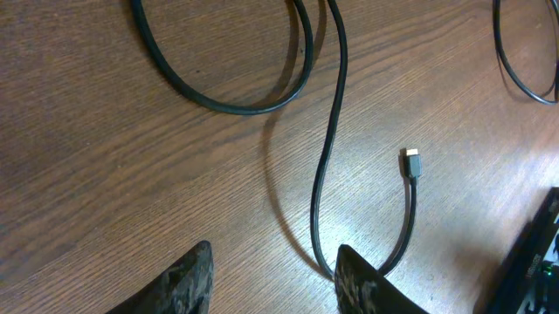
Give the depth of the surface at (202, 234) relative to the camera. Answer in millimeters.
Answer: Maybe 173 millimeters.
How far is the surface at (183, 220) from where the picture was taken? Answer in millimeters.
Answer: Approximately 168 millimeters.
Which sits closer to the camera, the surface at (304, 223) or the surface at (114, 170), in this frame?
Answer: The surface at (114, 170) sits closer.
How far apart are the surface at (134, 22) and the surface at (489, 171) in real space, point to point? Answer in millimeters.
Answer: roughly 414 millimeters
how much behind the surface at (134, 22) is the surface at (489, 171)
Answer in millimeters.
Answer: That's about 200 millimeters.
